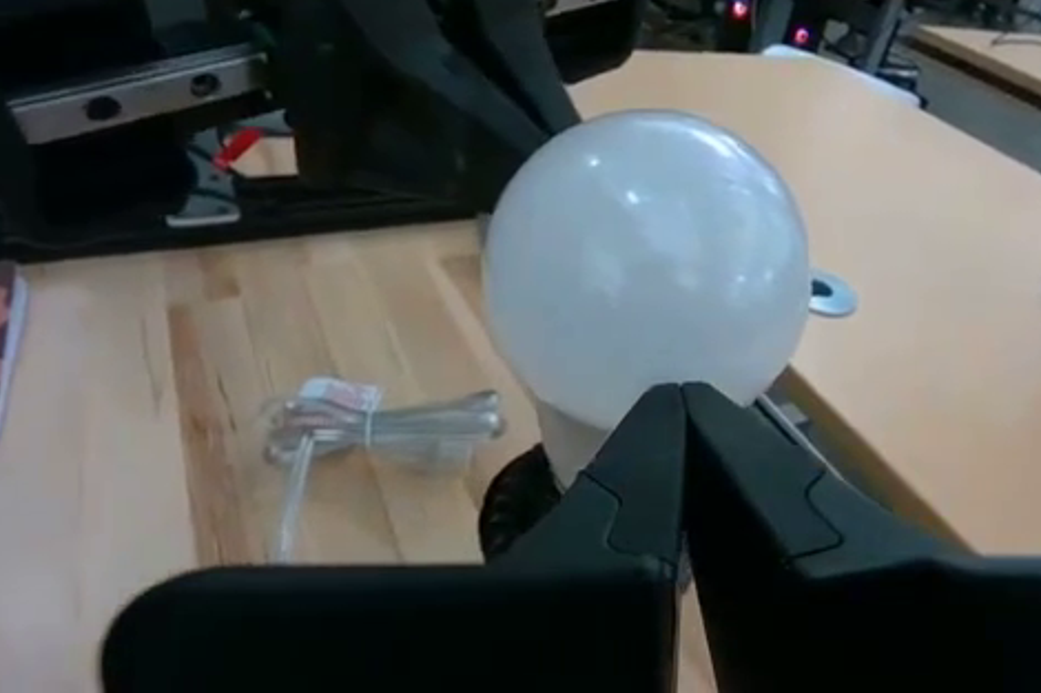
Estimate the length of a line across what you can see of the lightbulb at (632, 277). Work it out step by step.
Physical size ≈ 6.4 cm
Opposite edges: (494, 340), (793, 206)
Apparent size = √((793 - 494)² + (340 - 206)²) = 328 px
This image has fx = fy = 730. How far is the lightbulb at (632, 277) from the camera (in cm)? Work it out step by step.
Depth = focal length × physical size / apparent size = 730 × 6.4 / 328 = 14.2 cm
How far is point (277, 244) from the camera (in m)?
0.56
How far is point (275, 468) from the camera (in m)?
0.40
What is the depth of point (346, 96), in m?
0.16
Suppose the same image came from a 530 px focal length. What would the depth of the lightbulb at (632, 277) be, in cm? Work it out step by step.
Depth = focal length × physical size / apparent size = 530 × 6.4 / 328 = 10.3 cm
